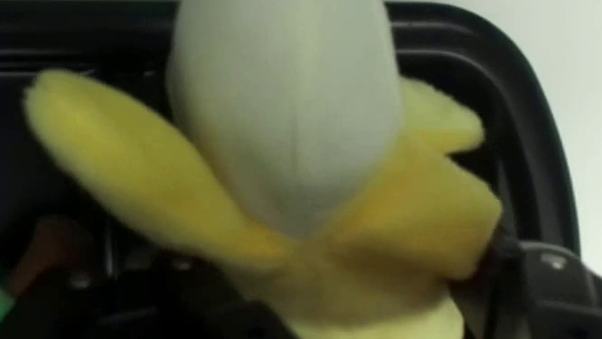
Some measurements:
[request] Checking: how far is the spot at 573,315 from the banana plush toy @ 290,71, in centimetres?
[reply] 6.0cm
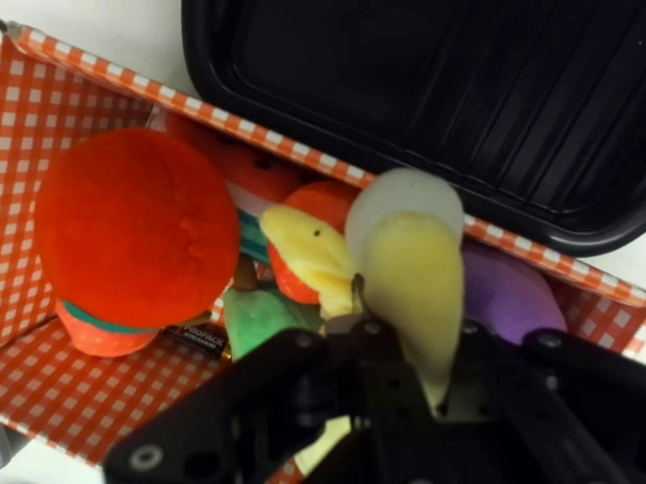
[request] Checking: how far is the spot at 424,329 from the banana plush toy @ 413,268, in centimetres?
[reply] 1.6cm
